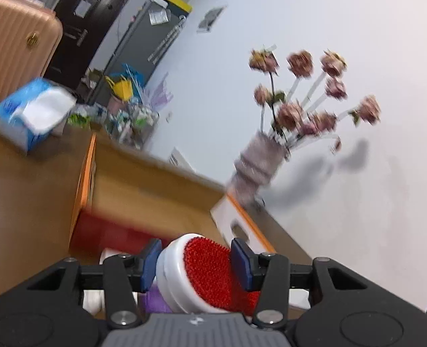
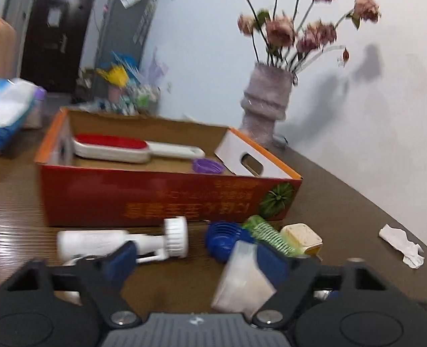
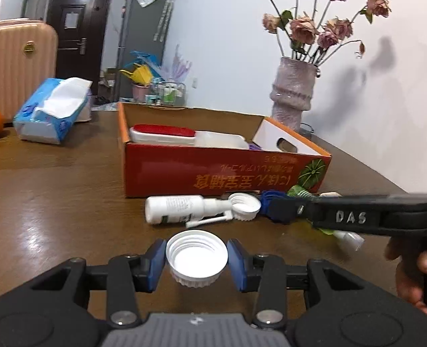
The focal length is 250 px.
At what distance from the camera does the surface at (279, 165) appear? 35.0 centimetres.
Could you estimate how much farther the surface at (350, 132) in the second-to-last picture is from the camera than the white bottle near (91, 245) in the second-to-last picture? 47.8 centimetres.
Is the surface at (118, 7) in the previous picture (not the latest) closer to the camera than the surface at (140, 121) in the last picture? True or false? False.
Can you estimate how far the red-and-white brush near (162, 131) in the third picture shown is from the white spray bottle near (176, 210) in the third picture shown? 23.3 centimetres.
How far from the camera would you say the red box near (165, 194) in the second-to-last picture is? 25.3 centimetres.
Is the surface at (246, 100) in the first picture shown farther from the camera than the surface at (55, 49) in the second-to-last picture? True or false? False.
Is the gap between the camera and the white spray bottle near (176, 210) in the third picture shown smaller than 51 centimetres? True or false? True.
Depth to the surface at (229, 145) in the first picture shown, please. 132.4 centimetres.
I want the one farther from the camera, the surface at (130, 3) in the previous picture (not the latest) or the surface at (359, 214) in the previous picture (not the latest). The surface at (130, 3) in the previous picture (not the latest).
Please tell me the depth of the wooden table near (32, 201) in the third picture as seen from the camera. 23.7 centimetres.
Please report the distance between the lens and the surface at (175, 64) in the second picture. 185.4 centimetres.
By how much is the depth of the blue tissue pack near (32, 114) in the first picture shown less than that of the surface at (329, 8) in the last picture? 40.4 centimetres.
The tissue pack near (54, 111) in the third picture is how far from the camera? 36.0 centimetres.
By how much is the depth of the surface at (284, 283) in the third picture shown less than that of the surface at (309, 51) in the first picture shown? 97.6 centimetres.
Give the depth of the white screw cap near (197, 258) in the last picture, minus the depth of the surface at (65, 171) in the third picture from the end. -24.5 centimetres.
